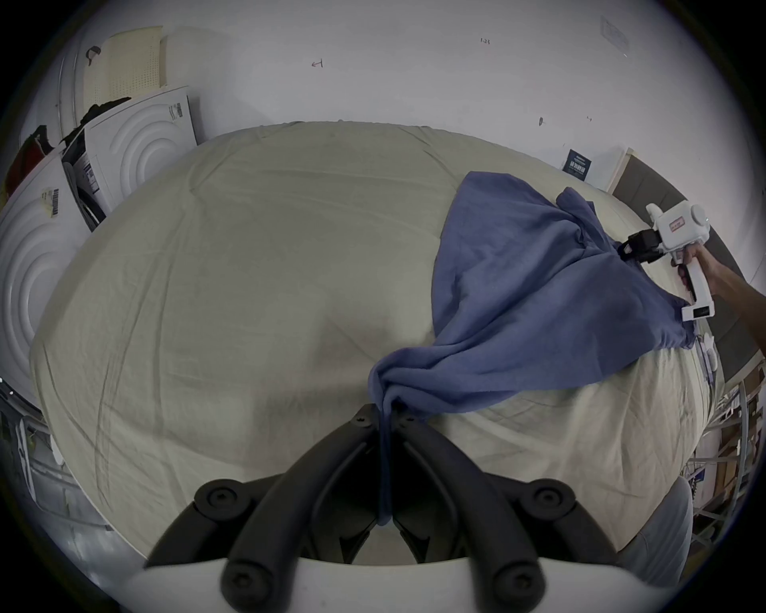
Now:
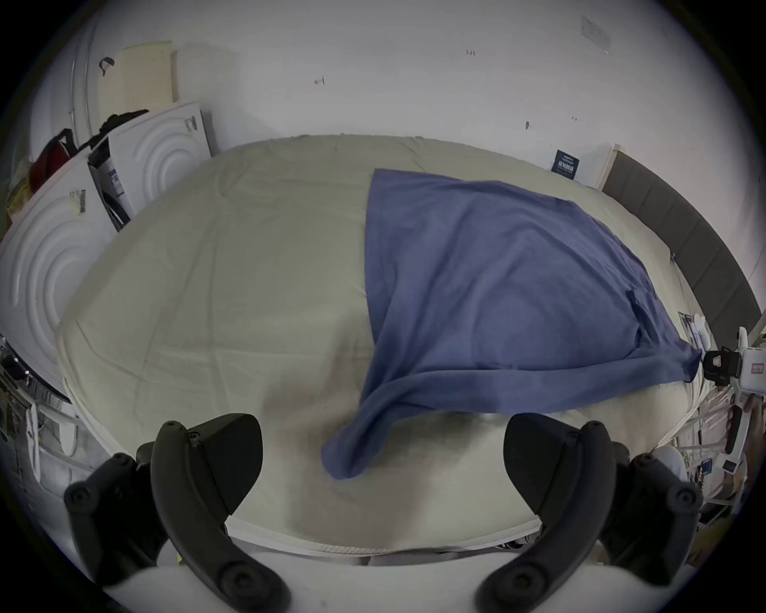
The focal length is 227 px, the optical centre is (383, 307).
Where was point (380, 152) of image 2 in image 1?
[385, 140]
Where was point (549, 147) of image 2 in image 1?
[561, 146]
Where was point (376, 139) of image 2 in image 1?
[378, 127]
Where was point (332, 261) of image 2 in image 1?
[326, 302]
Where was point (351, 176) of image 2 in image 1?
[352, 167]
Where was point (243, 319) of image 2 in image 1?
[197, 401]
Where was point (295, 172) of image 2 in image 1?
[282, 161]
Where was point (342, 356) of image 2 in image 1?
hidden
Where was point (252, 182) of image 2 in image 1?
[229, 175]
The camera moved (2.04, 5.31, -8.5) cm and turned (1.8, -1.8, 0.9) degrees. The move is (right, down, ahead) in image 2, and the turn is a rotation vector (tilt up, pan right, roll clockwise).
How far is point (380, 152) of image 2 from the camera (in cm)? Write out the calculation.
In image 1: (385, 140)
Lens distortion: too large to triangulate
Depth ≈ 52.8 cm
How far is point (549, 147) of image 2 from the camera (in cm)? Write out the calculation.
In image 1: (561, 146)
Lens distortion: too large to triangulate
Depth ≈ 76.1 cm
